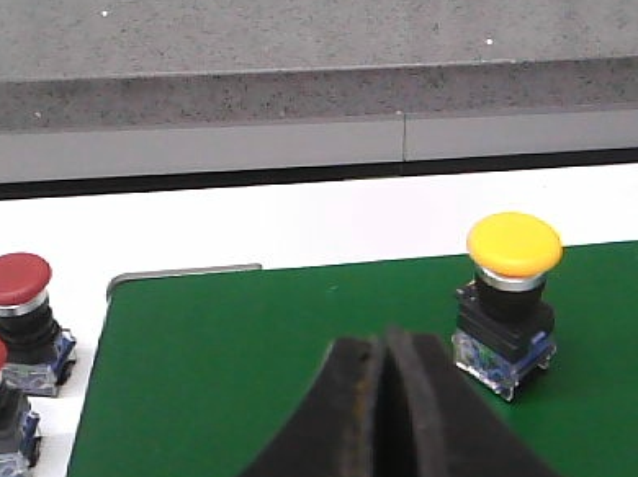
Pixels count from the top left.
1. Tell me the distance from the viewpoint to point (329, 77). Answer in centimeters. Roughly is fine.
about 56 centimeters
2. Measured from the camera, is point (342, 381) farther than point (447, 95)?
no
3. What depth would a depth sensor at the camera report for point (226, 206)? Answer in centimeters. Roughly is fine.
about 59 centimeters
